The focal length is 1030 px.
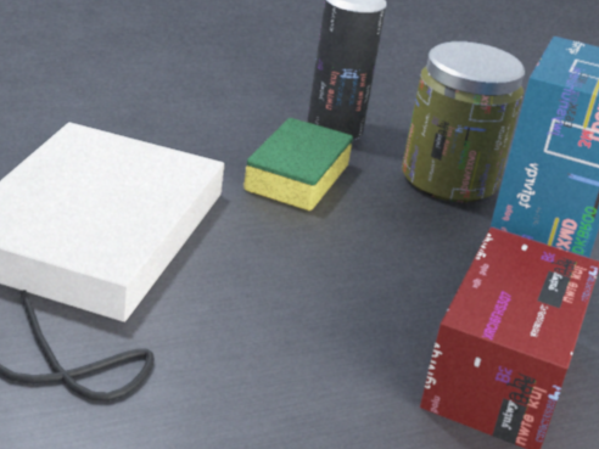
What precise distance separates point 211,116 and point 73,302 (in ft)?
1.034

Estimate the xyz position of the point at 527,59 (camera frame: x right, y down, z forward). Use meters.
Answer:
(0.258, -0.187, 1.171)

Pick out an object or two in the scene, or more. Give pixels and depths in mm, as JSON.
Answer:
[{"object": "sponge", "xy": [297, 163], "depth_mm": 835}, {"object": "box", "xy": [509, 338], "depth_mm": 611}]

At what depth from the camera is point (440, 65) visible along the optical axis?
2.712ft

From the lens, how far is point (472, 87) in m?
0.816

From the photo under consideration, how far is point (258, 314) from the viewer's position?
27.89 inches

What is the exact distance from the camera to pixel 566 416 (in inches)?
26.14

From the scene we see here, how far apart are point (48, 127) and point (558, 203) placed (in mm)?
443

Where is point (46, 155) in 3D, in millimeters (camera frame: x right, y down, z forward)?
(-198, -54, 792)

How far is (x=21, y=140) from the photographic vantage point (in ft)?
2.846

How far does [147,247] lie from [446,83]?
0.283m

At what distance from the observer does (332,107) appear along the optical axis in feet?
3.002

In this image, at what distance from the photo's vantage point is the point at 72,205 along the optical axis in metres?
0.737

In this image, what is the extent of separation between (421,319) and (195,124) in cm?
31.5

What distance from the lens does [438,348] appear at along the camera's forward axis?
62.4 centimetres
